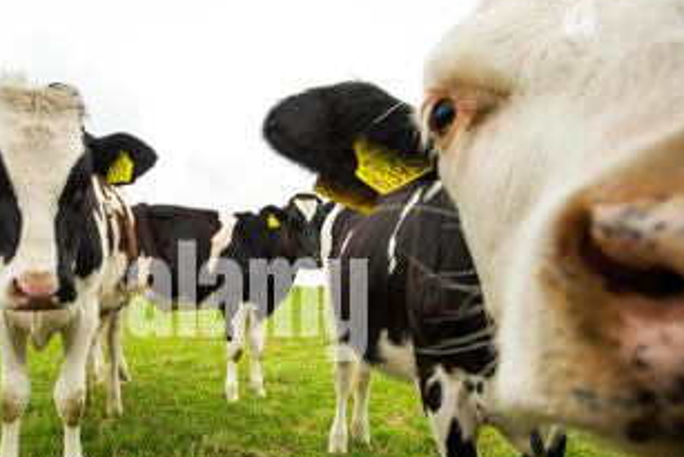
From where the picture was taken, the yellow ear tag seen at column 386, row 168 is about 53.8 centimeters away.
The distance between the lens and the surface at column 633, row 232 is 23.5 centimeters.
The distance between the lens and the surface at column 624, row 246 is 23.7 centimeters.
The range from the camera to the surface at column 638, row 397 is 24.1 centimeters.
Judging by eye, the surface at column 335, row 96 is 53.8 centimeters from the camera.
The surface at column 638, row 397 lies at a distance from the yellow ear tag seen at column 386, row 168 of about 33.6 centimeters.
